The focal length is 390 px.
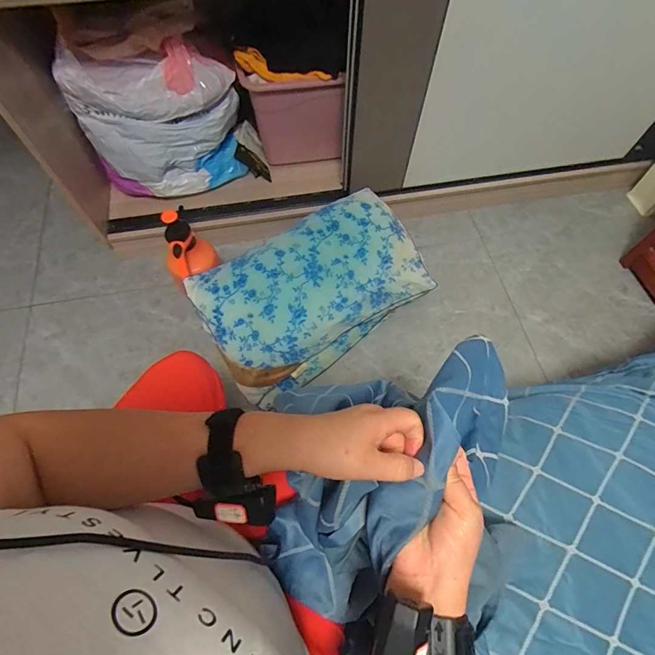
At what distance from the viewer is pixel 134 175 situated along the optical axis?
137.4 cm

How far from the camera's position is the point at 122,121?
4.055ft

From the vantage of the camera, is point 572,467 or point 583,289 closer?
point 572,467

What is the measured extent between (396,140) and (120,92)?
0.878 meters

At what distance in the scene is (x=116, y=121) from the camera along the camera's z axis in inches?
49.12

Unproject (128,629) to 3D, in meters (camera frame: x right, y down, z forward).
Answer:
(-0.102, 0.154, 0.201)

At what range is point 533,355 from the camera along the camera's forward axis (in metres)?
1.270

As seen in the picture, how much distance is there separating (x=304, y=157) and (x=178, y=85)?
0.507m

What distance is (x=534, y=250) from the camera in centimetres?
142.1

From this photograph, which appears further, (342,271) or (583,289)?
(583,289)

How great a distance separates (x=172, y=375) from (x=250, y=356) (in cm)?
35.4

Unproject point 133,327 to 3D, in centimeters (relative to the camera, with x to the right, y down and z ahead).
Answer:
(-68.7, 0.1, 139.0)

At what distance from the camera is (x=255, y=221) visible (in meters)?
1.400

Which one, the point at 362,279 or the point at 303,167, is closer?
the point at 362,279

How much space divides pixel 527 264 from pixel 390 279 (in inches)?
22.96

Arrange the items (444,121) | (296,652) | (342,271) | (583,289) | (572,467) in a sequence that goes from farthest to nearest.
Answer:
(583,289) > (444,121) > (342,271) > (572,467) > (296,652)

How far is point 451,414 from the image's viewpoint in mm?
417

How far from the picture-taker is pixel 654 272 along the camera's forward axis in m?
1.303

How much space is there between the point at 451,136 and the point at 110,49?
1.084 meters

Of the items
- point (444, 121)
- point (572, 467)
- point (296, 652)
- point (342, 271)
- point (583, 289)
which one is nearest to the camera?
point (296, 652)

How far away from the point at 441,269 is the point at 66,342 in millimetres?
1300

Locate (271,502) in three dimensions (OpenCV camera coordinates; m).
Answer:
(-0.051, 0.158, 0.354)

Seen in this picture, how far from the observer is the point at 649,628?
518 millimetres
